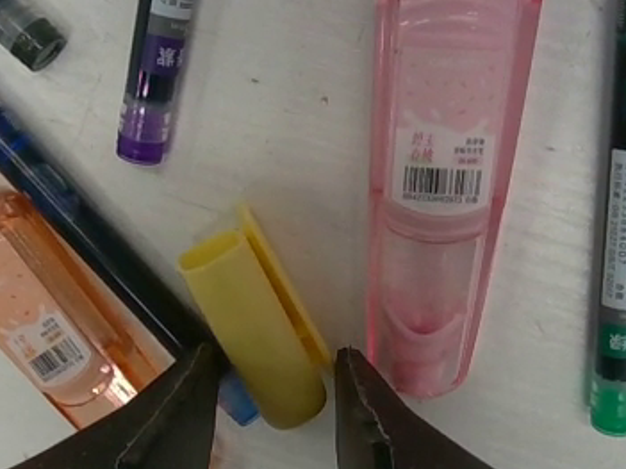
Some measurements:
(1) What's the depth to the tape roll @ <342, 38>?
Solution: I don't see a tape roll.
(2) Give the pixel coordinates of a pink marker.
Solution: <455, 154>
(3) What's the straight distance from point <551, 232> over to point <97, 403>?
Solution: Around 4.1 inches.
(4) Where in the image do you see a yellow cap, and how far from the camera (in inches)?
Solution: <254, 318>, 5.2 inches
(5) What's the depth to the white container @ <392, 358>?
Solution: This photo doesn't show any white container.
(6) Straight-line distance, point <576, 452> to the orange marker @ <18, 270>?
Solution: Somewhere around 5.0 inches.
